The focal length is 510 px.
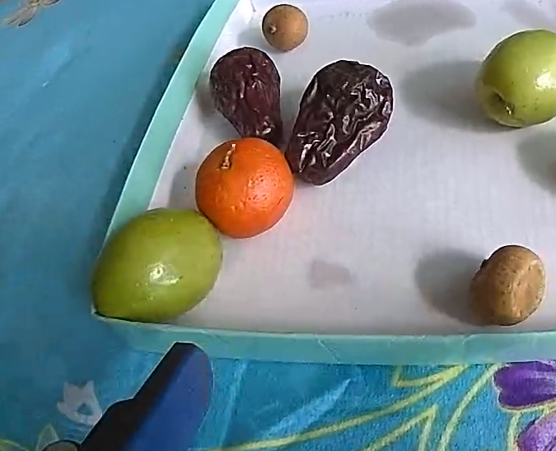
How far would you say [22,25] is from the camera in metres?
0.423

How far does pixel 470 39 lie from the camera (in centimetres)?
23.4

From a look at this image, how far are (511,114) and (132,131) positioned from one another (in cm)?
19.3

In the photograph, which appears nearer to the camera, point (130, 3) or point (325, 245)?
point (325, 245)

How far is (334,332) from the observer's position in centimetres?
16.9

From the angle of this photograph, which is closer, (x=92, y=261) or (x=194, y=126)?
(x=92, y=261)

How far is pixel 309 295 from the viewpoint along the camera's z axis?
0.179 metres

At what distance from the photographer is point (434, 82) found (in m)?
0.222

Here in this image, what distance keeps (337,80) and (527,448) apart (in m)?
0.150

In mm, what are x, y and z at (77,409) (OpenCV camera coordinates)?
(-82, 71, 179)

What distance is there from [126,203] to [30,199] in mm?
103

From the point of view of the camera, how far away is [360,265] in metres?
0.180

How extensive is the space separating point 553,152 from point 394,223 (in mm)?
74

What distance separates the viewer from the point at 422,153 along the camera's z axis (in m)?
0.199

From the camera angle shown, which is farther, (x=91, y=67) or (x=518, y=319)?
(x=91, y=67)

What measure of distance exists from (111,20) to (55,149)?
139mm

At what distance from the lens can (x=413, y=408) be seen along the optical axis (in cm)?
14.6

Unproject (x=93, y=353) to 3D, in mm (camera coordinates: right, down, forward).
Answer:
(-77, 51, 192)

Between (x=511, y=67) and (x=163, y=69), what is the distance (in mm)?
207

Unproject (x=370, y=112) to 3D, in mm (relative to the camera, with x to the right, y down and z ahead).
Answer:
(35, -44, 191)

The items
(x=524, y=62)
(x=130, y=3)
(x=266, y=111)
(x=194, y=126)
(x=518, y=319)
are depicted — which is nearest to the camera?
(x=518, y=319)

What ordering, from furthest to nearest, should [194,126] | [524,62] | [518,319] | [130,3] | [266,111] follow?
1. [130,3]
2. [194,126]
3. [266,111]
4. [524,62]
5. [518,319]

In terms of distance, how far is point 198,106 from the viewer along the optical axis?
248mm
